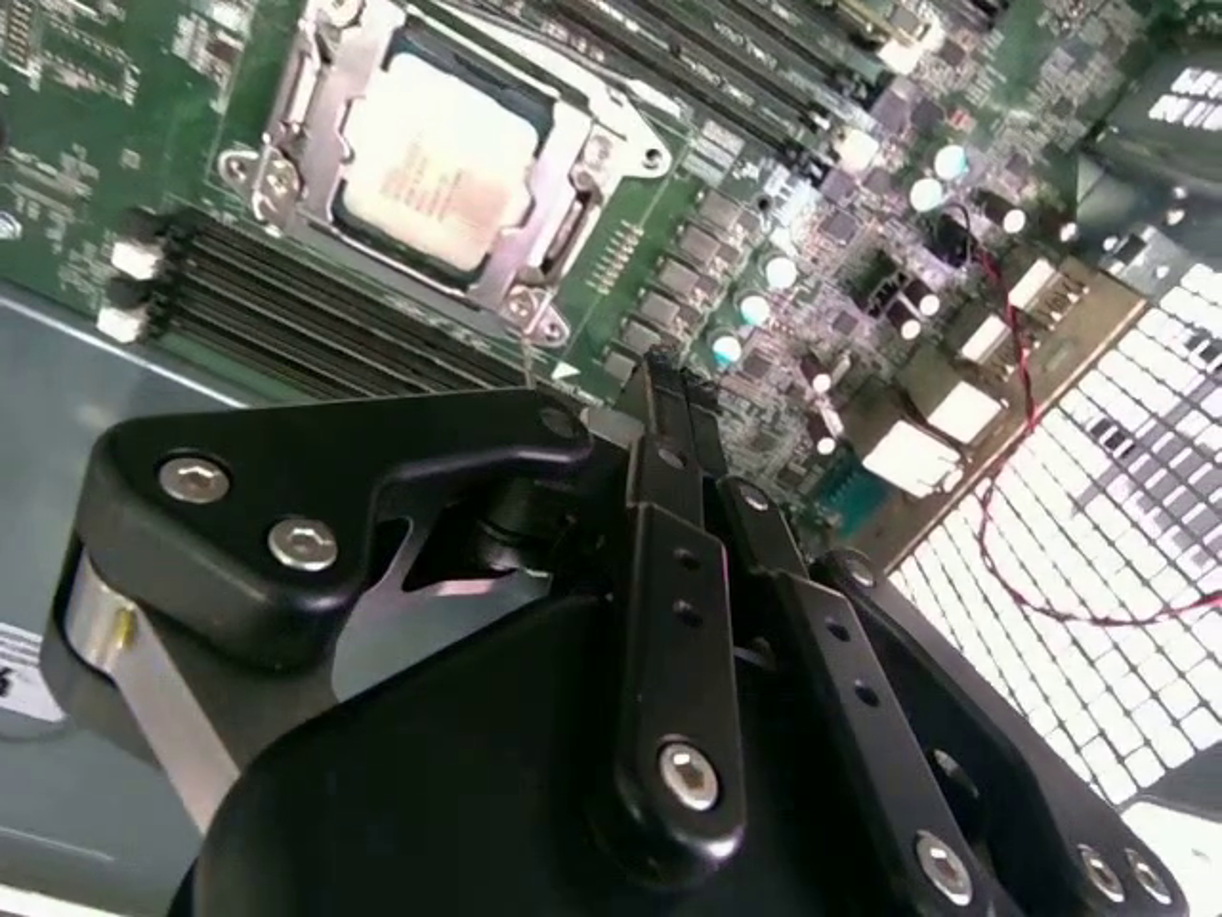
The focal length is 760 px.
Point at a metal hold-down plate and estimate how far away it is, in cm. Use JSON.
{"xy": [596, 144], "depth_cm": 19.0}
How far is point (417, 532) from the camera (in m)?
0.097
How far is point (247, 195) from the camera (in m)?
0.201
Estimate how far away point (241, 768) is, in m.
0.061
